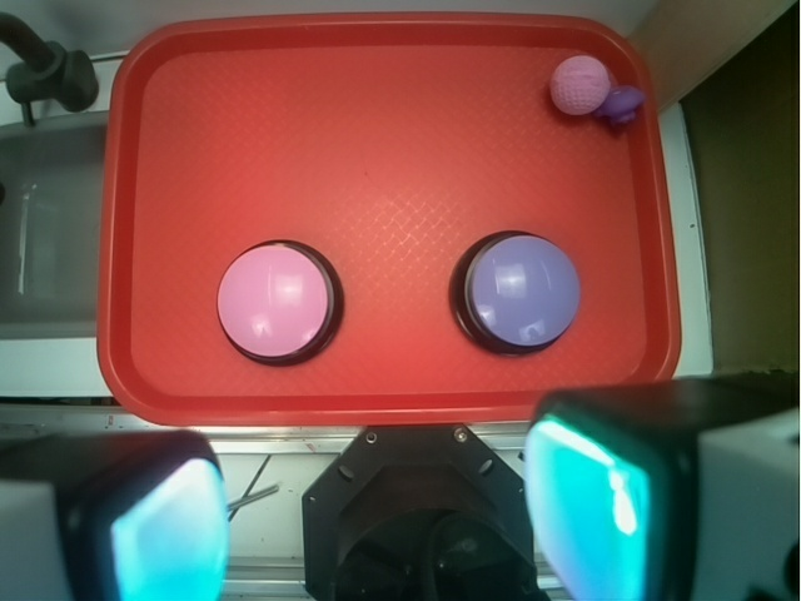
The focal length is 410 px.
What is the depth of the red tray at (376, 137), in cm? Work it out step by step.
True size ≈ 42.2 cm
Edge pixels: (102, 226), (669, 212)
Size in pixels = √((669 − 102)² + (226 − 212)²) = 567 px
Distance = focal length × true size ÷ size in pixels = 410 × 42.2 ÷ 567 = 30.5 cm
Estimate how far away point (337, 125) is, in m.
0.314
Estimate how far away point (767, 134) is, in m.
0.254
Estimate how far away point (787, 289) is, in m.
0.248
